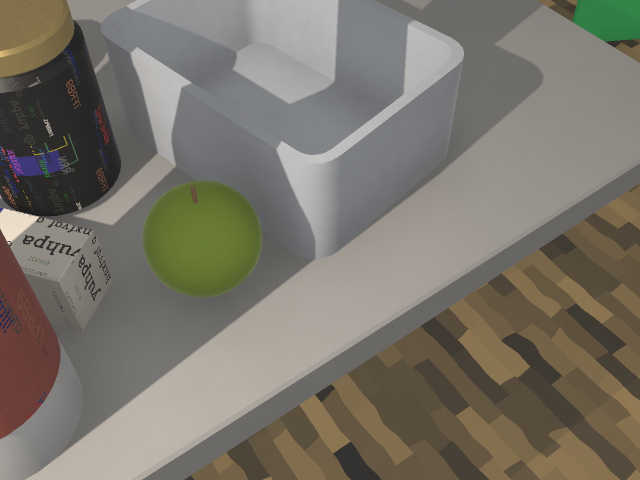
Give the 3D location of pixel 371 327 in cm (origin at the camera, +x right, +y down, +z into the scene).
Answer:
(2.7, 4.6, 38.3)

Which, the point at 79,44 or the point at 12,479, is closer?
the point at 12,479

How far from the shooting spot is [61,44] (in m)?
0.36

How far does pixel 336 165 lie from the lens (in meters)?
0.36

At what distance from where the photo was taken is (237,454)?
3.550 ft

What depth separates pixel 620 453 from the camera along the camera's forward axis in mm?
1078

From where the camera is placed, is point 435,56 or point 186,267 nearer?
point 186,267

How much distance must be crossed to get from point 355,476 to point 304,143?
71.9cm

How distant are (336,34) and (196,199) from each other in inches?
7.11

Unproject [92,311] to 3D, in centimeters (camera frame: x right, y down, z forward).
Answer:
(-12.1, 3.8, 38.8)

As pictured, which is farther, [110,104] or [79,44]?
[110,104]

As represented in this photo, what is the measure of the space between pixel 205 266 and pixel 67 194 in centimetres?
11.4

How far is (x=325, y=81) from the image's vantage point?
20.07 inches

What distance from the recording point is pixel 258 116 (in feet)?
1.60

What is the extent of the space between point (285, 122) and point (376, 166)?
0.11m

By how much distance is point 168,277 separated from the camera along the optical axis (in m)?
0.36

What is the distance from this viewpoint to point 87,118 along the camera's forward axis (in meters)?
0.40

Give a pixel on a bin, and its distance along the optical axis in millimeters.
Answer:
(295,97), 499 millimeters
